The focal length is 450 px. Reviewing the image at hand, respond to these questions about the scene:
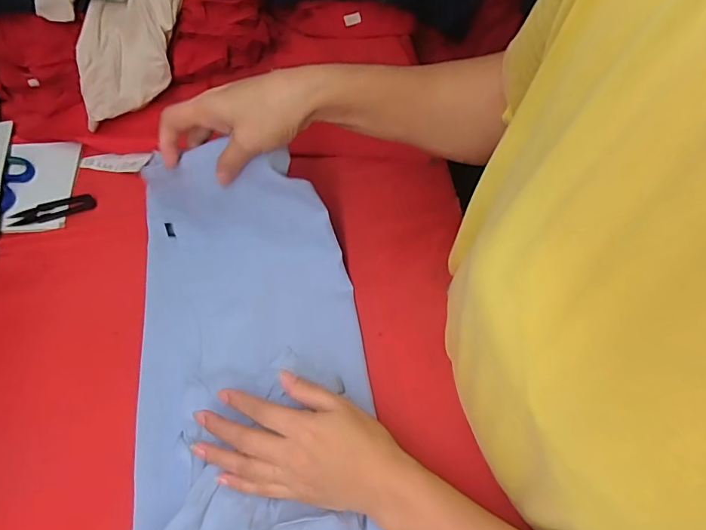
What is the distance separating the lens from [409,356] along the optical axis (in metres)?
0.419

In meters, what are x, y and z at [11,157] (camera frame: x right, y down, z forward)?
(-0.413, -0.128, 0.528)

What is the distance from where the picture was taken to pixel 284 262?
440 millimetres

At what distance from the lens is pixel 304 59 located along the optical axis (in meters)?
0.628

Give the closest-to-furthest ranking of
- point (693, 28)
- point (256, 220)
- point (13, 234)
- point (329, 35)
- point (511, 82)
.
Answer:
1. point (693, 28)
2. point (511, 82)
3. point (256, 220)
4. point (13, 234)
5. point (329, 35)

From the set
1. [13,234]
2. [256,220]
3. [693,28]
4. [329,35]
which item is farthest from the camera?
[329,35]

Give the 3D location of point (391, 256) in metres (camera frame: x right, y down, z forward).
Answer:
(0.039, -0.006, 0.483)

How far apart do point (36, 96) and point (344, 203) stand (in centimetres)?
42.7

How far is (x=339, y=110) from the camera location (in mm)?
361

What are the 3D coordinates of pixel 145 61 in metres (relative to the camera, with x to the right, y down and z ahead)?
(-0.248, -0.238, 0.542)

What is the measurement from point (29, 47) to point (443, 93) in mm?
524

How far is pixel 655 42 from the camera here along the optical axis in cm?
19.1

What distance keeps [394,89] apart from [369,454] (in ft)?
0.917

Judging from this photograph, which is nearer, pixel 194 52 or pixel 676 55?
pixel 676 55

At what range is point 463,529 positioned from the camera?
0.942 ft

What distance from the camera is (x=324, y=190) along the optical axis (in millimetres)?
528

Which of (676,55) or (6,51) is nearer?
(676,55)

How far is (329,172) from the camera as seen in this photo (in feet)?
1.758

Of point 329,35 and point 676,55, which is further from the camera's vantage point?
point 329,35

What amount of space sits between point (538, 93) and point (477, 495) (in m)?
0.268

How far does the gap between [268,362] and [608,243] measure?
0.955 ft

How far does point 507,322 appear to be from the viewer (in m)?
0.263

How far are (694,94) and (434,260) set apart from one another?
30.8cm
